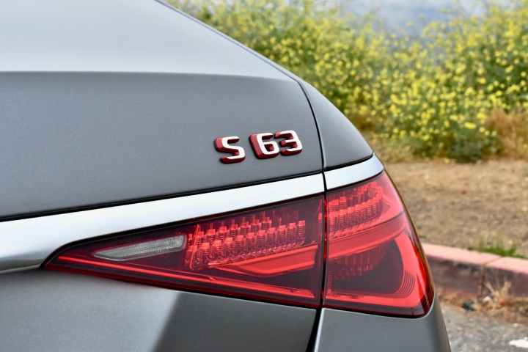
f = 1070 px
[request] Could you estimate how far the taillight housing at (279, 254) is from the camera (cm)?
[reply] 138
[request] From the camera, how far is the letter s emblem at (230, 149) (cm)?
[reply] 136
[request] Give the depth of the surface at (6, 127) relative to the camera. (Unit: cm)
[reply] 126
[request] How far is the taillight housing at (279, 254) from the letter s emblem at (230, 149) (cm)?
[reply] 15
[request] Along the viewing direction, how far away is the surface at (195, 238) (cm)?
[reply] 133
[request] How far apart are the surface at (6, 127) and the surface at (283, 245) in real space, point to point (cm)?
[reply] 38
